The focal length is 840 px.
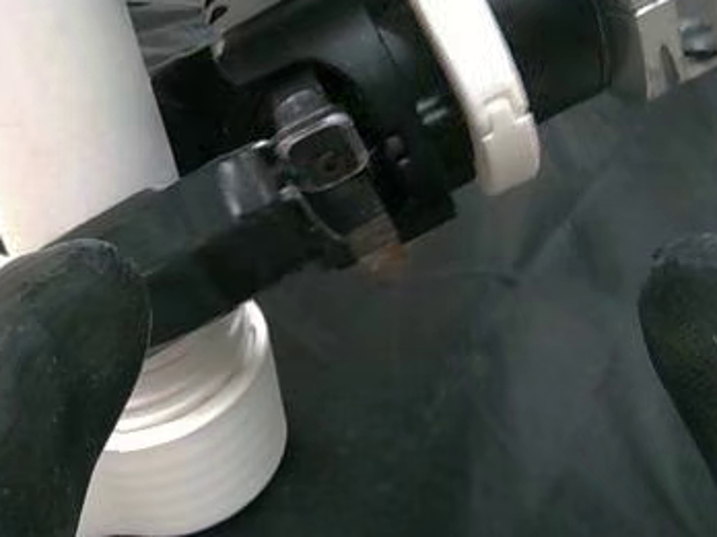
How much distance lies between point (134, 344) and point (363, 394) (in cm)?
16.8

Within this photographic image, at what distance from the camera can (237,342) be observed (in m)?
0.190

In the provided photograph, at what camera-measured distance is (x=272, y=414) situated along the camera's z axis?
0.697ft

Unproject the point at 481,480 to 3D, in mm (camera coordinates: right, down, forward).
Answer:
(33, 58, 232)

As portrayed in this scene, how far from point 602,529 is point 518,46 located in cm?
13.6

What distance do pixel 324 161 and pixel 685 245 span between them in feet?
0.175

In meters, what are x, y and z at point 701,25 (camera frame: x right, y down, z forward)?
(0.060, -0.043, 0.146)

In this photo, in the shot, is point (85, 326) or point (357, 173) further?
point (357, 173)

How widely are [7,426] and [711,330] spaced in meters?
0.068

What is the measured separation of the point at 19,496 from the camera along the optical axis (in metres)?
0.065

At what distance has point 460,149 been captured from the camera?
0.449 ft

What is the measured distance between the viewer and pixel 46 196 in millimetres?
134

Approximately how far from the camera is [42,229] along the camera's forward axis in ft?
0.449

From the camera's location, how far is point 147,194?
136mm

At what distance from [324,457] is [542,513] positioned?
62 millimetres

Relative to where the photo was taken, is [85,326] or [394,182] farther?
[394,182]

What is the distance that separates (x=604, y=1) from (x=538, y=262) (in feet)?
0.551

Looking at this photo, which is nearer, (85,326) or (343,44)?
(85,326)

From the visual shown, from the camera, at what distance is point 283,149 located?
0.417 ft

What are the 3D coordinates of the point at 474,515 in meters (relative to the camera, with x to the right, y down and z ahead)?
(0.030, 0.065, 0.224)

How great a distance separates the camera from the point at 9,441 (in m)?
0.064
